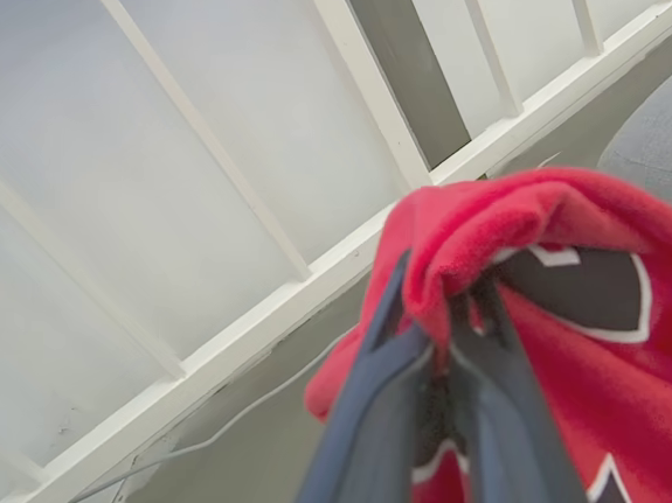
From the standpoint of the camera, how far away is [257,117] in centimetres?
94.5

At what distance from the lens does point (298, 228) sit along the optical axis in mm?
1032

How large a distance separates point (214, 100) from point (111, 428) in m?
0.490

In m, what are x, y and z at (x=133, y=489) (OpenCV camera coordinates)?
(-0.310, 0.370, 0.937)

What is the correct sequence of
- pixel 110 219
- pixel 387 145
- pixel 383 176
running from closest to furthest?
pixel 387 145, pixel 110 219, pixel 383 176

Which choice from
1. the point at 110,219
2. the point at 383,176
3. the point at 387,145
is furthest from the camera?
the point at 383,176

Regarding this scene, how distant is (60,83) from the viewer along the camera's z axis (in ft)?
2.688

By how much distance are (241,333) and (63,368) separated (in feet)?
1.169

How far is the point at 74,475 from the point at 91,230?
351 mm

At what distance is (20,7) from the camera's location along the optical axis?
767 mm

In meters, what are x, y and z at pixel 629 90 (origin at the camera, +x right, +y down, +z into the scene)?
(0.612, -0.339, 1.104)

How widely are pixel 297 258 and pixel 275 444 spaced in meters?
0.286

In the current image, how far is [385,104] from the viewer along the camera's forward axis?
29.41 inches

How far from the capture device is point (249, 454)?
33.96 inches

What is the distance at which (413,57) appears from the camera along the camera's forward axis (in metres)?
0.961

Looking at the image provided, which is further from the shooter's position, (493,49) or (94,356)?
(94,356)

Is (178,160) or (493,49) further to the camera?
(178,160)

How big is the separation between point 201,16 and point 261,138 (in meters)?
0.203

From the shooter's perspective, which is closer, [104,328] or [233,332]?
[233,332]

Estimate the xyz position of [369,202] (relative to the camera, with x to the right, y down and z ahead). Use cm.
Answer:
(6.4, -9.2, 105.6)

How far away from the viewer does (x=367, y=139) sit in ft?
3.365

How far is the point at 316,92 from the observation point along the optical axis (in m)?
0.972

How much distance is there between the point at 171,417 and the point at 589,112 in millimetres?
949
